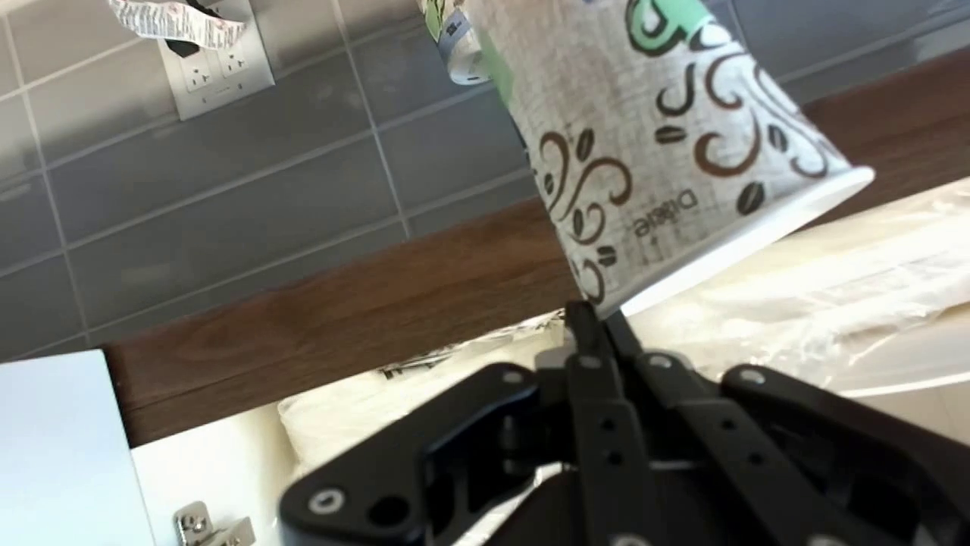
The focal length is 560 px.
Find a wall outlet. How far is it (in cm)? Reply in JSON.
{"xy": [228, 72], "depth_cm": 64.5}
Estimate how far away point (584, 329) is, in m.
0.15
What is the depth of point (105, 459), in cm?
27.6
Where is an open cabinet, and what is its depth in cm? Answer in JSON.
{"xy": [217, 470], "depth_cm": 35.2}
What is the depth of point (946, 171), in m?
0.24
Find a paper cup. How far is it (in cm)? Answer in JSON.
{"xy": [666, 137], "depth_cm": 12.7}
